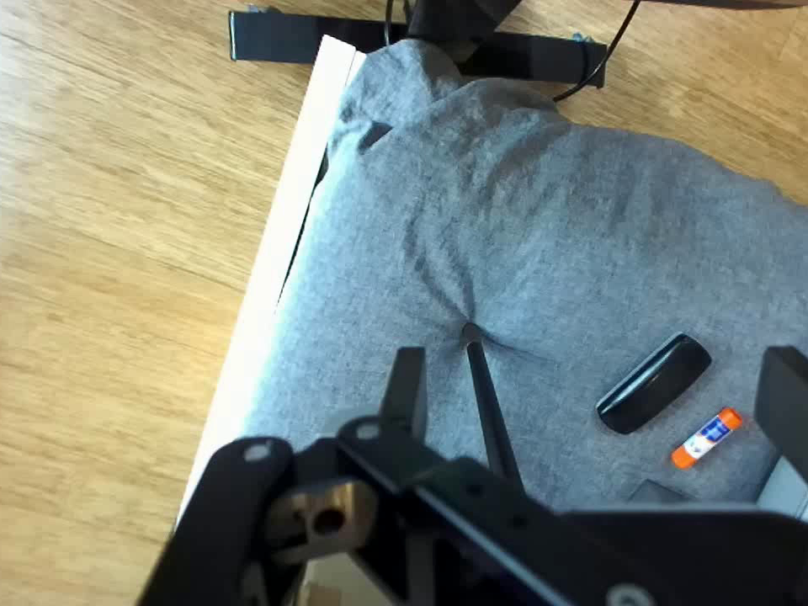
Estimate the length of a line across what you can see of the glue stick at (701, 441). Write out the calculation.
Real span ≈ 11.0 cm
Endpoints: (674, 464), (736, 413)
Span in pixels = √((736 − 674)² + (464 − 413)²) = 80 px
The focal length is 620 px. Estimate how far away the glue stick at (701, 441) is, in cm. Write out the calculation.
Distance from the camera = focal length × real span / span in pixels = 620 × 11.0 / 80 = 85.2 cm
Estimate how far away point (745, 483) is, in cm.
89.4
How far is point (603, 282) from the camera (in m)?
0.79
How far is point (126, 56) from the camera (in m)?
1.08
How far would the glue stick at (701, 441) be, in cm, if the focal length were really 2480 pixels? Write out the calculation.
Distance from the camera = focal length × real span / span in pixels = 2480 × 11.0 / 80 = 341.0 cm
